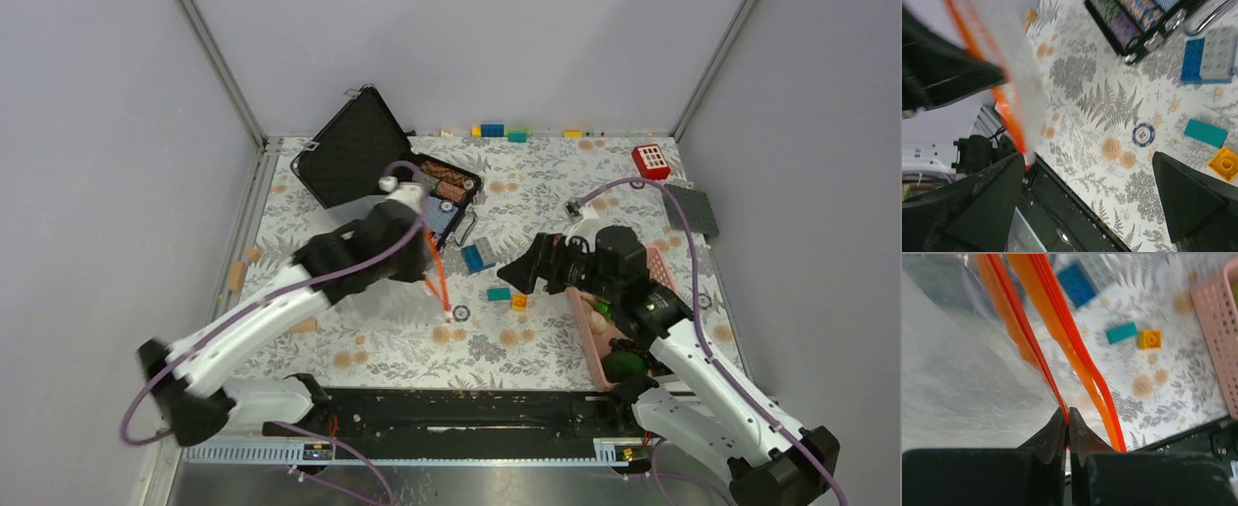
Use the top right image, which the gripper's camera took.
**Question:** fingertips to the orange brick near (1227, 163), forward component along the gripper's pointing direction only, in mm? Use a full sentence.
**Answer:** The fingertips would draw level with the orange brick near (1227, 163) after a forward move of 63 mm.

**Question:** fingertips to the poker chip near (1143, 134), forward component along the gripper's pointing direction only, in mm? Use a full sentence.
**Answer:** The fingertips would draw level with the poker chip near (1143, 134) after a forward move of 150 mm.

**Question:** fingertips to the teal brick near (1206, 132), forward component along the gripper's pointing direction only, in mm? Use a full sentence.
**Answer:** The fingertips would draw level with the teal brick near (1206, 132) after a forward move of 109 mm.

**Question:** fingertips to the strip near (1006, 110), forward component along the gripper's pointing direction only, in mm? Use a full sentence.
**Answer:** The fingertips would draw level with the strip near (1006, 110) after a forward move of 103 mm.

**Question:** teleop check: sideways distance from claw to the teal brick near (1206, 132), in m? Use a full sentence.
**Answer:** Laterally, the teal brick near (1206, 132) lies away from the gripper tips by 0.157 m to the right.

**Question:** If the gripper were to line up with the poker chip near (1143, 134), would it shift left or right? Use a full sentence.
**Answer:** With the gripper as reference, the poker chip near (1143, 134) sits to the right.

